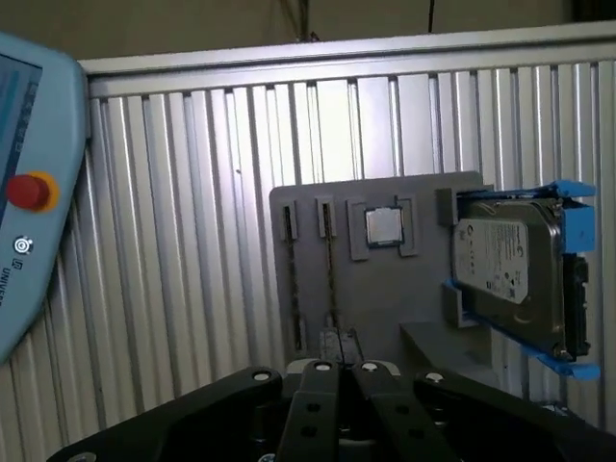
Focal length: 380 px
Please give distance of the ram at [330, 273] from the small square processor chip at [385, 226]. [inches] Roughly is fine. 3
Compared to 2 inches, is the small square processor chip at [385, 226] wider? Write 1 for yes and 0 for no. 0
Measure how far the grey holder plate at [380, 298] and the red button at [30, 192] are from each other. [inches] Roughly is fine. 13
